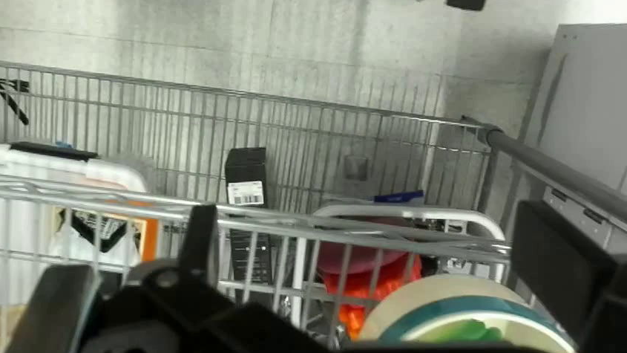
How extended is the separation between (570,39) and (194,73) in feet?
2.28

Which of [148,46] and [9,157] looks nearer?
[9,157]

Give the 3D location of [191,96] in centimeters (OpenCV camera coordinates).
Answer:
(-24.3, -15.9, 106.2)

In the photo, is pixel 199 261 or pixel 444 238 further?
pixel 444 238

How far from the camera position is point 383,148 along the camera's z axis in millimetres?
1080

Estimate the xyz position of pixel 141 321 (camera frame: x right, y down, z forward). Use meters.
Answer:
(-0.035, 0.029, 0.109)

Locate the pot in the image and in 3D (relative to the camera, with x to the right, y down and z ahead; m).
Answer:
(426,295), at (0.067, 0.071, 0.332)

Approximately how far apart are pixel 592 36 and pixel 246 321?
3.222 feet

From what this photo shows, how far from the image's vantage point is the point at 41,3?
1.02 meters

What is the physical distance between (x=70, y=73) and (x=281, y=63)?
420 millimetres

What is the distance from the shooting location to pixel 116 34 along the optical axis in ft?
3.43

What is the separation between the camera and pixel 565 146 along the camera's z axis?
0.92 m

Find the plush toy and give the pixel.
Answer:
(469,331)

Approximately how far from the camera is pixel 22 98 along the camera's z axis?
1056 millimetres

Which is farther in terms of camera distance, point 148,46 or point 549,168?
point 148,46

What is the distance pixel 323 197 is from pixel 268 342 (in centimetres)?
101.8

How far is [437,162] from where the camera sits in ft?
3.57

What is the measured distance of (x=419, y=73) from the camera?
3.556 ft

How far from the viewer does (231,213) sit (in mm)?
367
